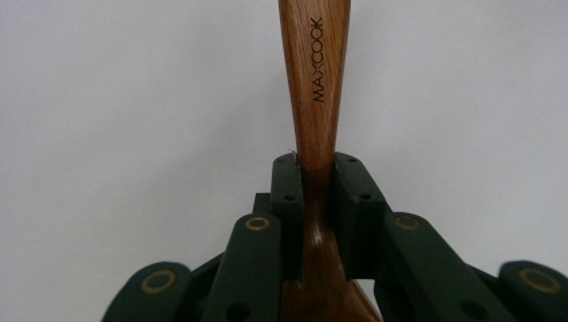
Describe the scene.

A dark gripper is closed around a brown wooden utensil with MAXCOOK printed on its handle. The utensil widens toward the bottom of the view, where it is partly hidden by the gripper. The background is a plain, pale grey surface.

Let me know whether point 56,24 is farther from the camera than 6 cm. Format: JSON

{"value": true}

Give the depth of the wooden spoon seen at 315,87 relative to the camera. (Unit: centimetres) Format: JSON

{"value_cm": 8.3}

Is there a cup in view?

No, there's no cup.

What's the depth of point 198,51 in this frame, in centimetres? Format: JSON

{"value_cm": 15.2}

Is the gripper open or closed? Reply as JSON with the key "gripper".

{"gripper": "closed"}

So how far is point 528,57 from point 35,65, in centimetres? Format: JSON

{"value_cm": 26.3}

